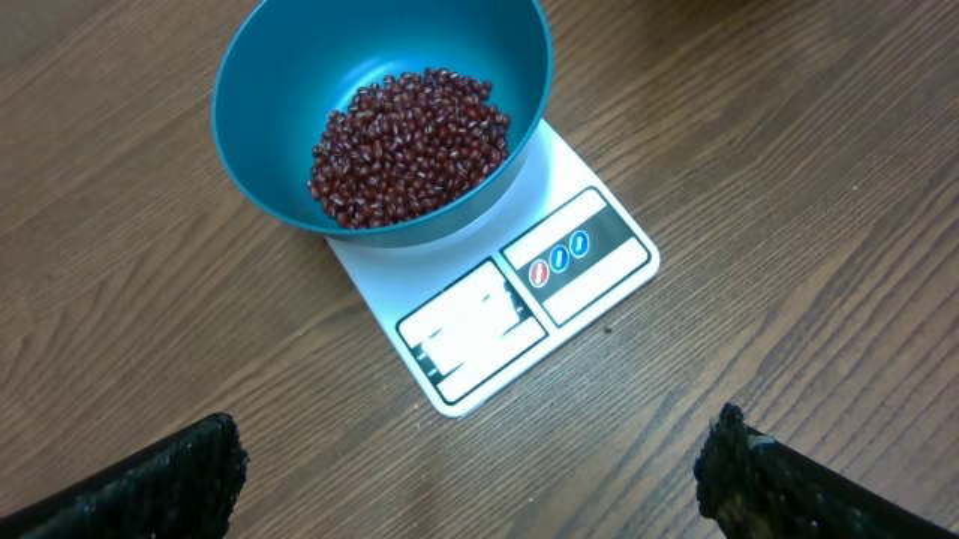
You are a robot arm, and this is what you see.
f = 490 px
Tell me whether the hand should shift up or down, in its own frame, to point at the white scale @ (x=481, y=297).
Down
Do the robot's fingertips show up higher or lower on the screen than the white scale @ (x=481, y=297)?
Lower
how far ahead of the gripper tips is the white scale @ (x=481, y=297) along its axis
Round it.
0.17 m
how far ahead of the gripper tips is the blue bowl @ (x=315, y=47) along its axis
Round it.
0.24 m
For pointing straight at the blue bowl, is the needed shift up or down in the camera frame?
Up
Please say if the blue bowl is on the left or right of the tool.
Left
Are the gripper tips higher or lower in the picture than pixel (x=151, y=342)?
Lower
